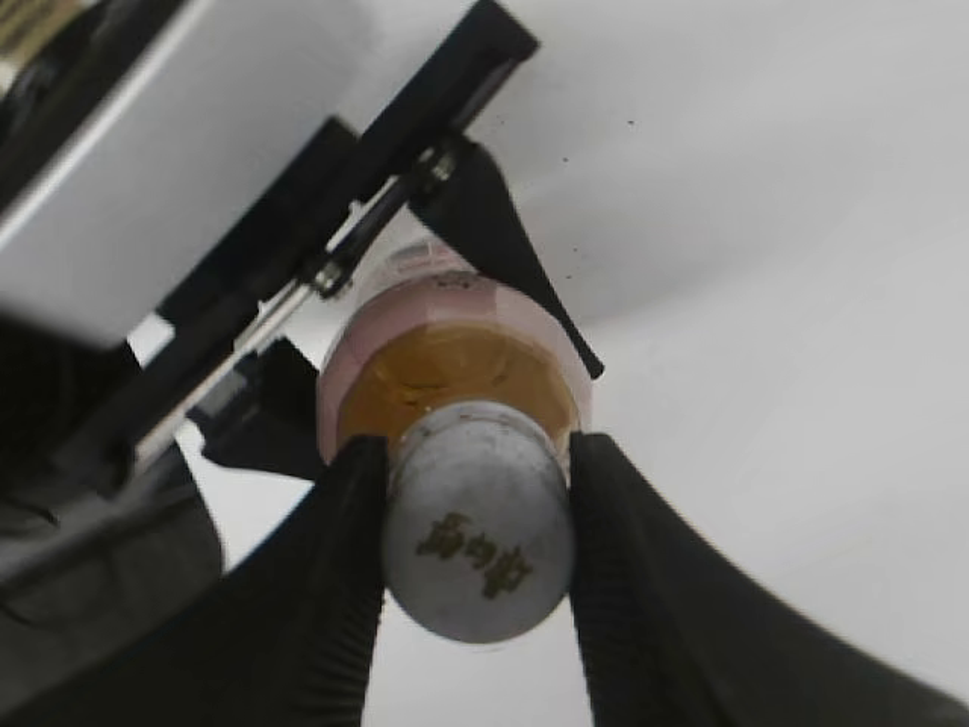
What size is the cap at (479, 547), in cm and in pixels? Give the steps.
Actual span ~ 3.5 cm
Opposite edges: (479, 402), (479, 642)
Span in pixels = 642 - 402 = 240 px
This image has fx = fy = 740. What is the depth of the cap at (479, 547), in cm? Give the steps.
Depth = focal length * actual span / span in pixels = 740 * 3.5 / 240 = 10.8 cm
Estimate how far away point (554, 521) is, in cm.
10.4
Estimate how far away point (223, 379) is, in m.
0.191
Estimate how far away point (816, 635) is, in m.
0.069
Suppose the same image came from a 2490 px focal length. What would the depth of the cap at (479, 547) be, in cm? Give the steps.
Depth = focal length * actual span / span in pixels = 2490 * 3.5 / 240 = 36.3 cm
